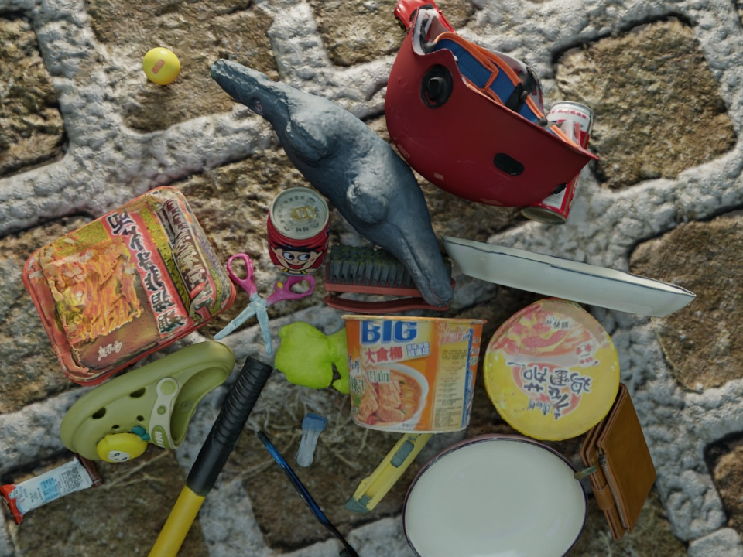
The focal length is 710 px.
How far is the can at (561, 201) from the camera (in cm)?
81.3
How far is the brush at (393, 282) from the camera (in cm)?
78.6
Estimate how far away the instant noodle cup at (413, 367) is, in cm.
73.2
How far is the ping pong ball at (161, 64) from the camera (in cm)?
80.2
